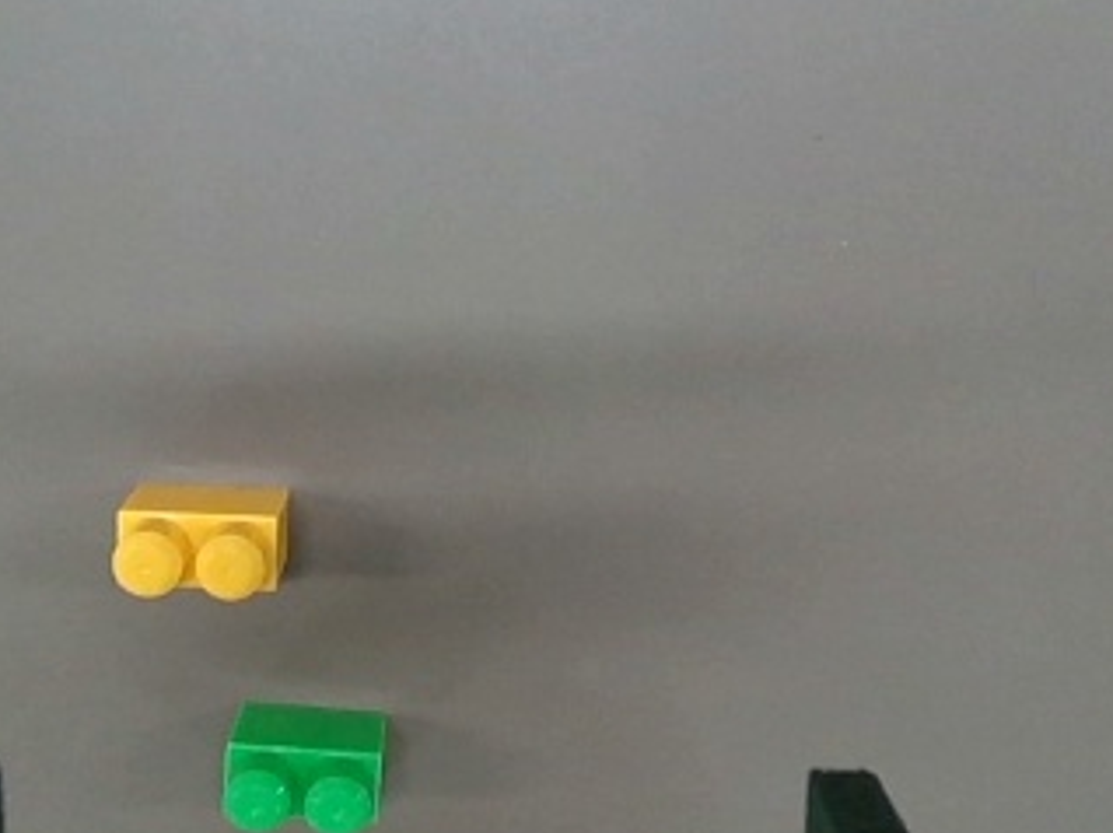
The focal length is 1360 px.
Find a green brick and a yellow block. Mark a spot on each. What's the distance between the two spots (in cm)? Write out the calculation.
Green brick: pixel (295, 761), depth ≈ 53.8 cm
Yellow block: pixel (211, 540), depth ≈ 52.1 cm
Difference across the image ≈ 9.6 cm
Depth difference = 53.8 − 52.1 = 1.7 cm
Total distance = √(difference across the image² + depth difference²) = √(9.6² + 1.7²) = 9.7 cm
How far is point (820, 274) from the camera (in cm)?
56.0
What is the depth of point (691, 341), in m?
0.562
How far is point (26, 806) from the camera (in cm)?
58.4
